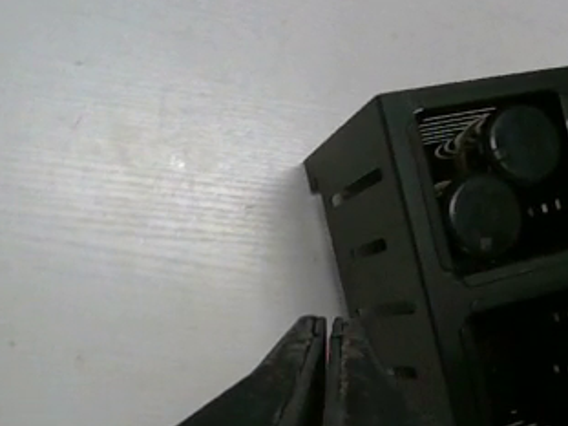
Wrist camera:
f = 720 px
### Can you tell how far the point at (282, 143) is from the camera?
0.435 metres

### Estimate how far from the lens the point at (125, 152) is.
0.414 metres

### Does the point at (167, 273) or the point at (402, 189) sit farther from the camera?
the point at (167, 273)

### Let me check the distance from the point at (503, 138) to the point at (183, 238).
0.188 metres

